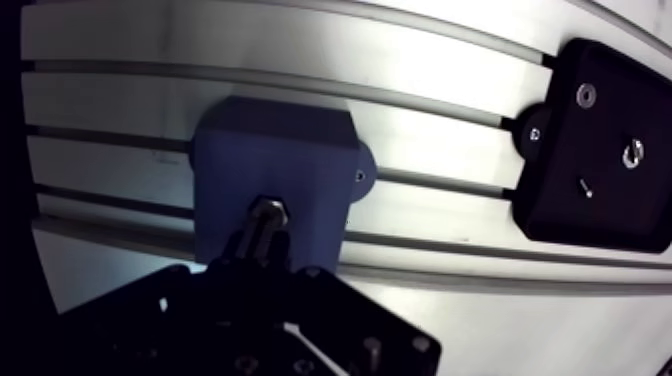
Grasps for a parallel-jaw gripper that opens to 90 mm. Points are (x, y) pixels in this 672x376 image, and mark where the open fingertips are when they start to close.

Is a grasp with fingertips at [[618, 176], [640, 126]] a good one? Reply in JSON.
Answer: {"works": true}

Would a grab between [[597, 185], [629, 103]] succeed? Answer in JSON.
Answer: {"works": false, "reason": "misses"}

